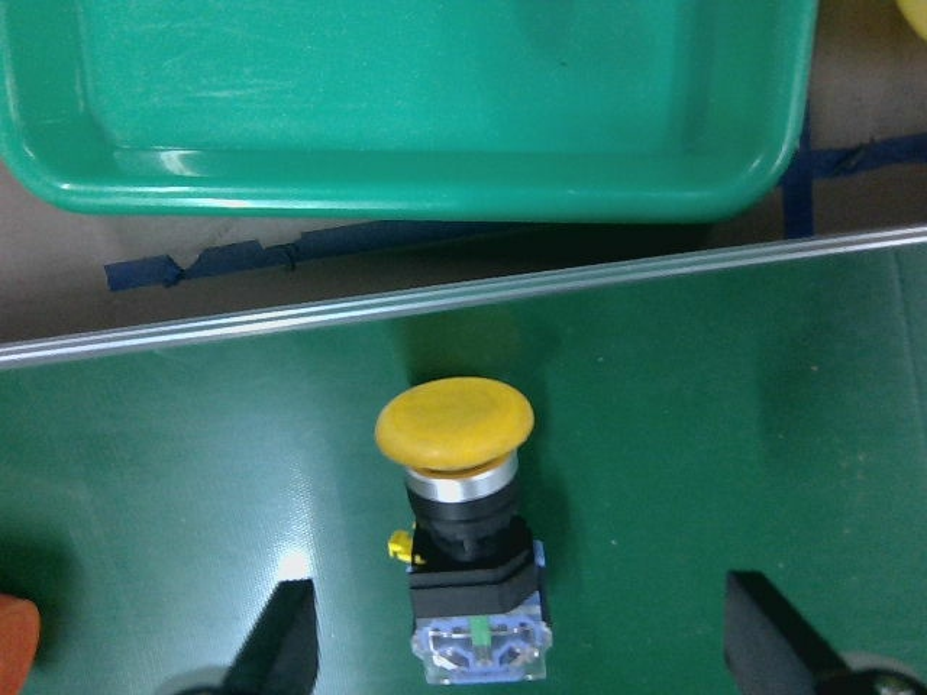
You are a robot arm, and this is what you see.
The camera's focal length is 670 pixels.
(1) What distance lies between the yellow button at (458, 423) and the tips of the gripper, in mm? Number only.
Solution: 42
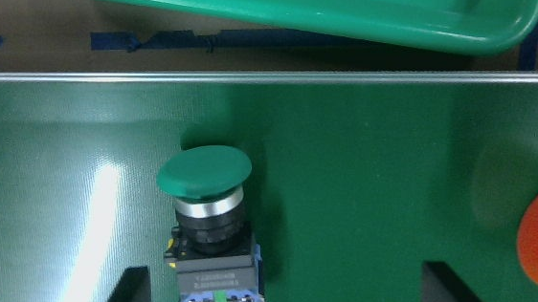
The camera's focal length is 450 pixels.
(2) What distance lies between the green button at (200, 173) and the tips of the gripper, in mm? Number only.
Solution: 50
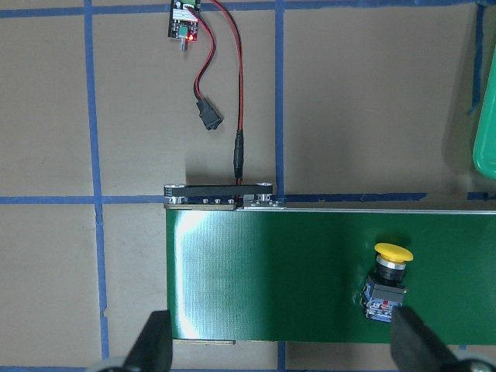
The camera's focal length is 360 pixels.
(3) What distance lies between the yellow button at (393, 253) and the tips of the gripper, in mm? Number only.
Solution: 255
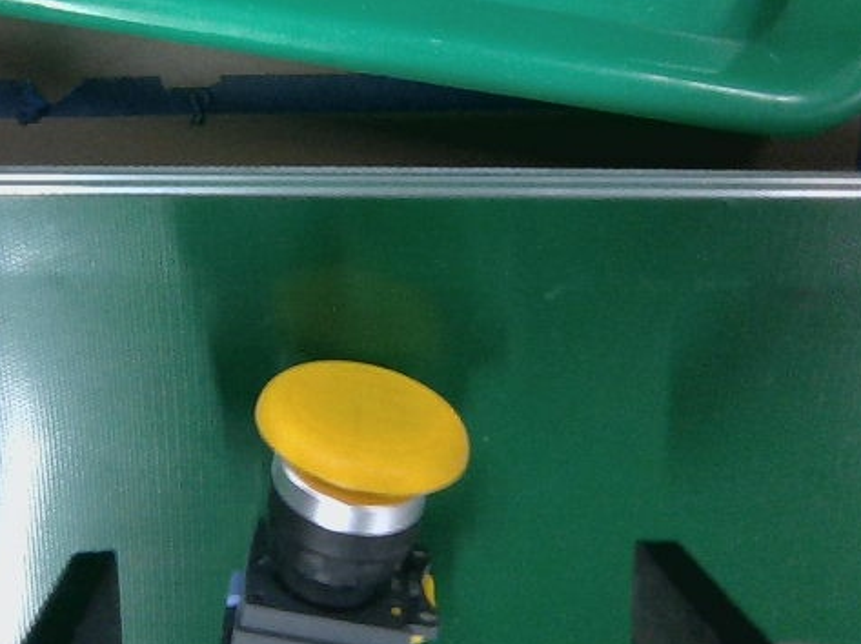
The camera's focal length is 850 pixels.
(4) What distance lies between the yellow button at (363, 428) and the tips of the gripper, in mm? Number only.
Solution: 28
